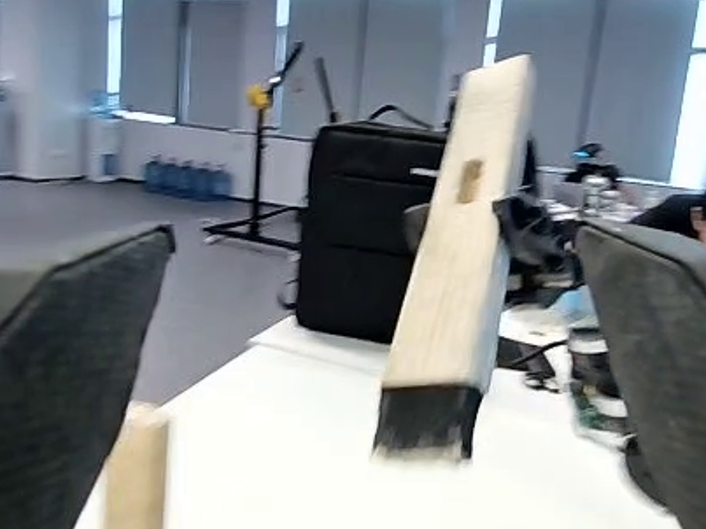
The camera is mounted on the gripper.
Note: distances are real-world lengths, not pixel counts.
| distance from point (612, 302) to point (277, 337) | 101.3 cm |
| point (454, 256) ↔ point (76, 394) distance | 19.8 cm |
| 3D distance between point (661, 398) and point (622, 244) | 2.3 cm |
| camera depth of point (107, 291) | 8.1 cm |
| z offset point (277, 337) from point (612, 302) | 98.7 cm |
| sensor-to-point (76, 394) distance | 7.5 cm |
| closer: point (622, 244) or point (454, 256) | Point (622, 244) |
